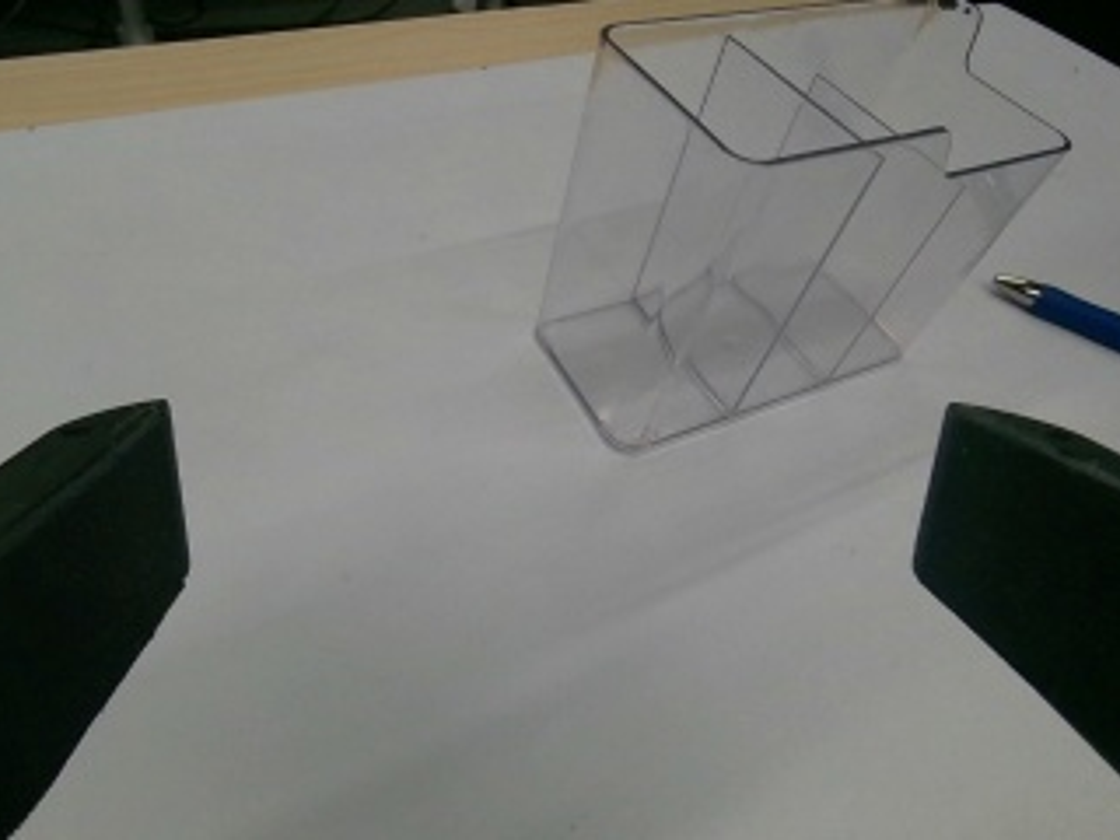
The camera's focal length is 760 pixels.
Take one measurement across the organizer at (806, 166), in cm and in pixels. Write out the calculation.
True size ~ 14.3 cm
Opposite edges: (550, 267), (1011, 101)
Size in the image = sqrt((1011 - 550)**2 + (267 - 101)**2) = 490 px
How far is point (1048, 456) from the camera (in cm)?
7.7
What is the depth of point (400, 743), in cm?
17.2
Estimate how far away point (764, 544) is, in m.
0.217
